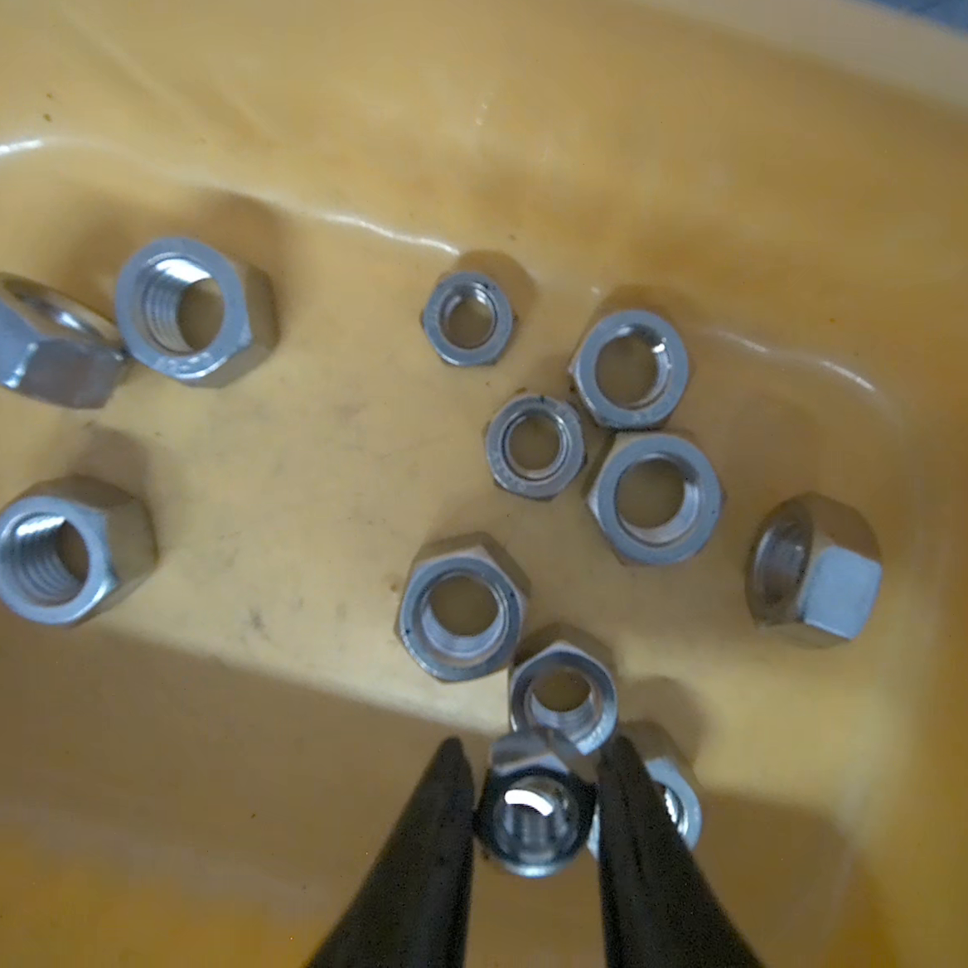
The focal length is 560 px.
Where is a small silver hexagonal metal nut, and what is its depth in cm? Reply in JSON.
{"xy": [175, 261], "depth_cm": 10.2}
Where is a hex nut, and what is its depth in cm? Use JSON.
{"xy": [816, 572], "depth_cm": 9.7}
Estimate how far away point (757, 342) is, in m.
0.113
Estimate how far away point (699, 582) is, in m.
0.116
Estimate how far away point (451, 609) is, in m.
0.114
